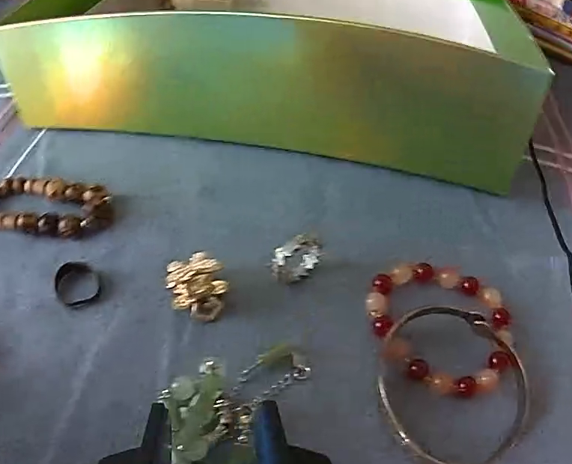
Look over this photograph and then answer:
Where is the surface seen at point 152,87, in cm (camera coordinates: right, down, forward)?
(-6.2, -7.2, 21.1)

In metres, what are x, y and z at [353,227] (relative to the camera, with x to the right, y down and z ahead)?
(0.029, -0.002, 0.196)

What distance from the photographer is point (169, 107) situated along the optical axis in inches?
8.61

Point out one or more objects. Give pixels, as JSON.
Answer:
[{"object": "chain", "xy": [215, 426]}]

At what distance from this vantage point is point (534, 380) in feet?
0.492

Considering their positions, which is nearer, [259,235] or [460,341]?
[460,341]

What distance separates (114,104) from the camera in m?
0.222

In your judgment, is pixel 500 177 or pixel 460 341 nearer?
pixel 460 341

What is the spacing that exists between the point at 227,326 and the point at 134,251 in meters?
0.054

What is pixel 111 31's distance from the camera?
0.188 meters

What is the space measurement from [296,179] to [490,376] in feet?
0.397

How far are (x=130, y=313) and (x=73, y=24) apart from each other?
0.139 meters

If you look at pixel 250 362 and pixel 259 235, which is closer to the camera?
pixel 250 362

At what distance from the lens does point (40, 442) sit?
0.127m

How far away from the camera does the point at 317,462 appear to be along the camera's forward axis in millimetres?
88

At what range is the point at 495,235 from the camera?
0.198m

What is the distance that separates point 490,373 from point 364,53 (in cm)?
13.1

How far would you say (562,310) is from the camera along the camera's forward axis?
0.557 feet
